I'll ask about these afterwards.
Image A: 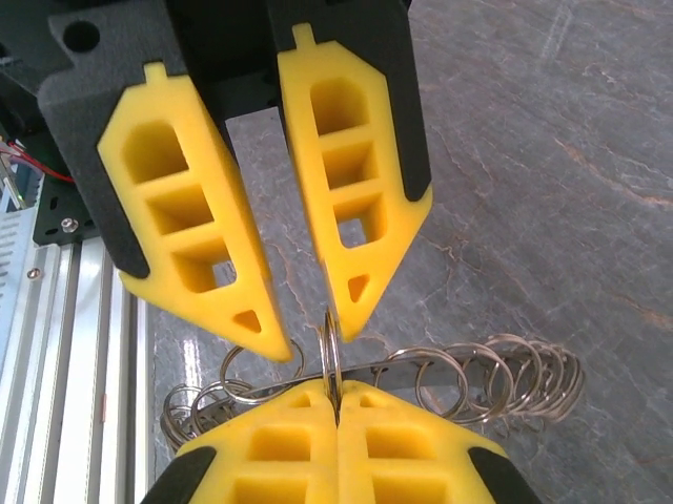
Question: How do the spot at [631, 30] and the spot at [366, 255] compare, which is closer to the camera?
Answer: the spot at [366, 255]

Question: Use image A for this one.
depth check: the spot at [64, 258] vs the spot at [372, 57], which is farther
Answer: the spot at [64, 258]

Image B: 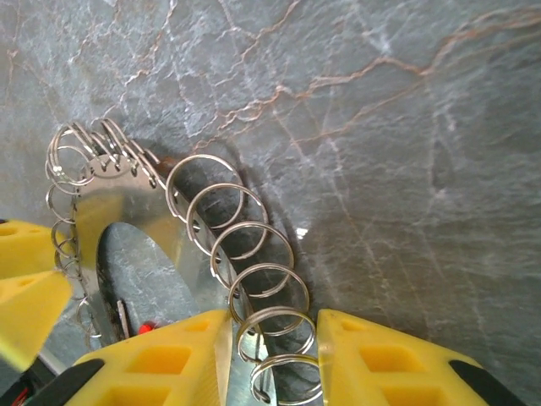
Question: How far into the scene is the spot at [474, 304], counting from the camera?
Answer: 6.7cm

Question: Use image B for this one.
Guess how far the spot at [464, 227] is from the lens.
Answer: 6.4cm

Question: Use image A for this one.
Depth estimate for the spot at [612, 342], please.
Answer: 28.3cm

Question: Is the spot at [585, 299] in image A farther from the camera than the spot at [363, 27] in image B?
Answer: yes

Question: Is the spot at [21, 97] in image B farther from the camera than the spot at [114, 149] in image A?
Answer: yes

